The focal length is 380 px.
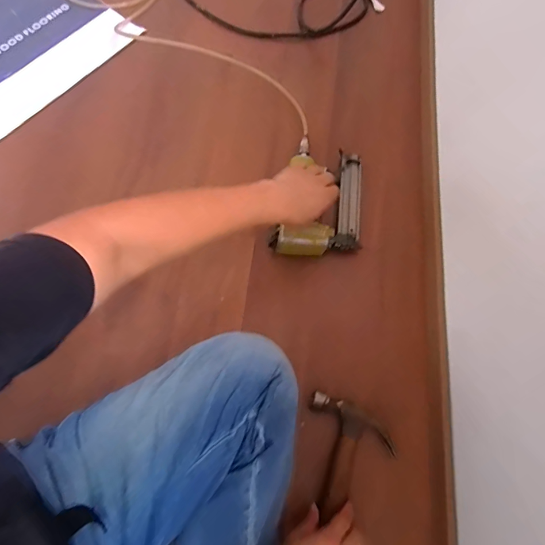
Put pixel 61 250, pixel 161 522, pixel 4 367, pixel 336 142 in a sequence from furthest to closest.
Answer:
pixel 336 142
pixel 161 522
pixel 61 250
pixel 4 367

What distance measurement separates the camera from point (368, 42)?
93.0 cm

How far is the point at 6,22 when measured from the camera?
0.918 m

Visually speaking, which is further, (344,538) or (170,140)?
(170,140)

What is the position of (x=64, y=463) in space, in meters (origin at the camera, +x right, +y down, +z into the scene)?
(-0.257, 0.236, 0.465)

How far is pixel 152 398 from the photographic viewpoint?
0.484 metres

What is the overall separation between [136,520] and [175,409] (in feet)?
0.443

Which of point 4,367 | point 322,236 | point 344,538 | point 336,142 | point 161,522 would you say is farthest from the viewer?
point 336,142

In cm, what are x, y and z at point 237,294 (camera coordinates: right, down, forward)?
(-6.4, 4.0, 69.3)

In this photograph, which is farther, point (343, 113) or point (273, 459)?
point (343, 113)

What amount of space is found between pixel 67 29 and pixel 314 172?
0.779 metres

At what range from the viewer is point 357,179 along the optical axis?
29.92 inches

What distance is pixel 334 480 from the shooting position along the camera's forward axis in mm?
576

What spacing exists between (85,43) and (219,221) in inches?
30.19

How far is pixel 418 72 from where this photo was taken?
0.892 metres

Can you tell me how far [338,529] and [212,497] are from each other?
0.596 feet

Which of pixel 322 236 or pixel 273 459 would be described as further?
pixel 322 236

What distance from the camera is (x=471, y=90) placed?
806 mm

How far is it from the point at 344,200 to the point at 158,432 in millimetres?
516

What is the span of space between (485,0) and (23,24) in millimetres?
1063

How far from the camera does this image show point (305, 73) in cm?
88.6

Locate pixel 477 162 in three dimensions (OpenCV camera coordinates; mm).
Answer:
(433, -233, 796)

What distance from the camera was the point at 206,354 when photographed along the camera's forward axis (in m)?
0.512
